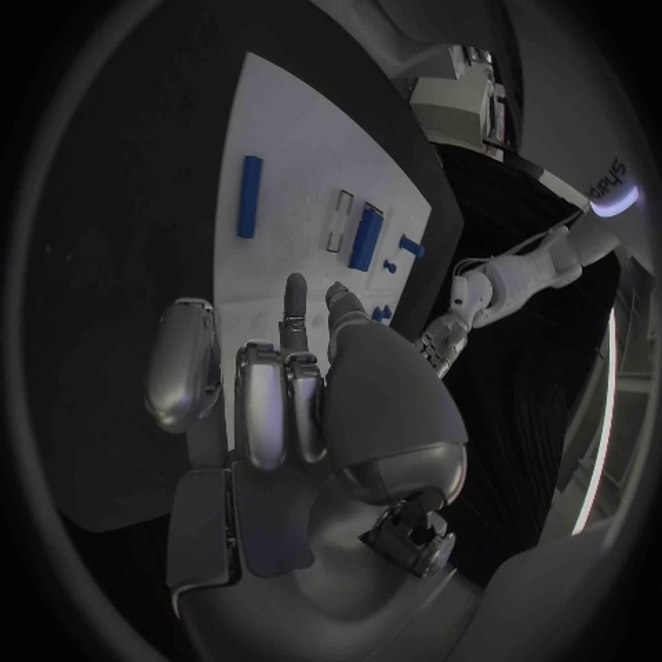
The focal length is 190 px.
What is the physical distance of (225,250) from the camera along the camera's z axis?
13.9cm

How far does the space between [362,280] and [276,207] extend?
0.168 meters

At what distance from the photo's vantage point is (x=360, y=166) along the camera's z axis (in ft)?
0.607

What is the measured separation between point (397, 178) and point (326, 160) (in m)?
0.139

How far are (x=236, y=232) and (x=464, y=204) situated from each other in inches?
60.29

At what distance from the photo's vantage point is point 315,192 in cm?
16.8

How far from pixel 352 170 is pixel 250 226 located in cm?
13.0

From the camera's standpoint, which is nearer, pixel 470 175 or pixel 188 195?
pixel 188 195

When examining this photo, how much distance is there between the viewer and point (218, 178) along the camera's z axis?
4.39 inches

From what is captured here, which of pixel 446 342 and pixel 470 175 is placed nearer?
pixel 446 342

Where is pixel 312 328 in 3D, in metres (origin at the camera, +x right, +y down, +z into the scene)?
(-0.017, -0.001, 0.240)

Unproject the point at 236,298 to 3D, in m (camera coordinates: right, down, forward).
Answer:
(-0.085, -0.024, 0.166)

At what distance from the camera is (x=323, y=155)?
0.503ft

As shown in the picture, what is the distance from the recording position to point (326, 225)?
19.5cm

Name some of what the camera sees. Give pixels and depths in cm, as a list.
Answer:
- bar (250, 193): 12.0 cm

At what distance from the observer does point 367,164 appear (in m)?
0.190

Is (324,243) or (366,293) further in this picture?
(366,293)

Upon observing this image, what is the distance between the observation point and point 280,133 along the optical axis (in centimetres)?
12.1
